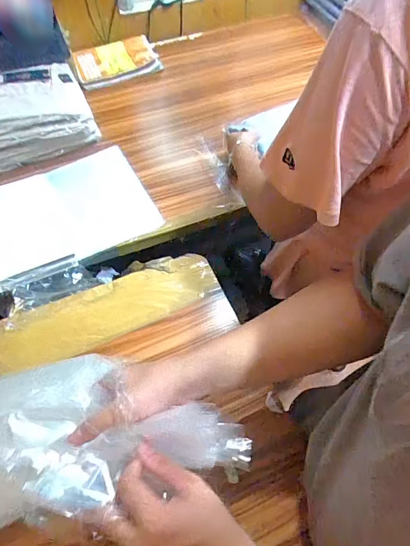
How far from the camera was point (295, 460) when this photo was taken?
0.491 meters

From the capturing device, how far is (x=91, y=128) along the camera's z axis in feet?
2.418

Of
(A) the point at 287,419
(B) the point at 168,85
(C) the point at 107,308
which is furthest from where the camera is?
(B) the point at 168,85

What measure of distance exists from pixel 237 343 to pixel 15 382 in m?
0.272

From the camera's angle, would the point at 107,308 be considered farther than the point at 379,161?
Yes

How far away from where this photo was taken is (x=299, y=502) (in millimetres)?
464

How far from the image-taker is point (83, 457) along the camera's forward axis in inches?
14.11

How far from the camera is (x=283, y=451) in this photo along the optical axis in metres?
0.496

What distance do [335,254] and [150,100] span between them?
0.590 meters

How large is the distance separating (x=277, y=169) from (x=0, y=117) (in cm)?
50.6

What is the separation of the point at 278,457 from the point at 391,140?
1.311ft

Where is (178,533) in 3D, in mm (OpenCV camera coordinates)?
(-23, 223, 321)

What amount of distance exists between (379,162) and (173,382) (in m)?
0.313

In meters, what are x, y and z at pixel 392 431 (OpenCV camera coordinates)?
(0.133, 0.113, 0.266)

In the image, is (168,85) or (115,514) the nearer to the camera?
(115,514)

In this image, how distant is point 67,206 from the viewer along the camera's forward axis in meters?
0.748

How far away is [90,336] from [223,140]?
47.5 centimetres

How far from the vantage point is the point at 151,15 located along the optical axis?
36.25 inches

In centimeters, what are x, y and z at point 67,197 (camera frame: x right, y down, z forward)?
(-26.9, -14.8, 73.6)

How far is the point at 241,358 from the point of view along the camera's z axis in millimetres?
395

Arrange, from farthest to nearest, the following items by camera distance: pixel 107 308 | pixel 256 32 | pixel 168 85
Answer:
1. pixel 256 32
2. pixel 168 85
3. pixel 107 308

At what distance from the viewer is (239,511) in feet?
1.499

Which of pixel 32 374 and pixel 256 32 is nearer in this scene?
pixel 32 374
